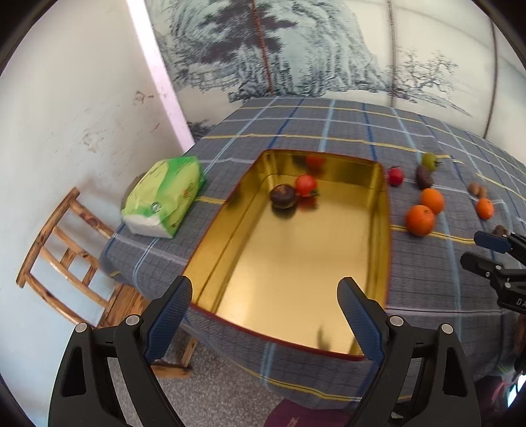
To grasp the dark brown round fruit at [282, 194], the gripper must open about 33mm.
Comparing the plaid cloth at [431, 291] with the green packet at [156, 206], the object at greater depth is the green packet.
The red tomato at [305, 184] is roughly 29mm across.
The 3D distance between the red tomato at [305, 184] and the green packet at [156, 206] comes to 211mm.
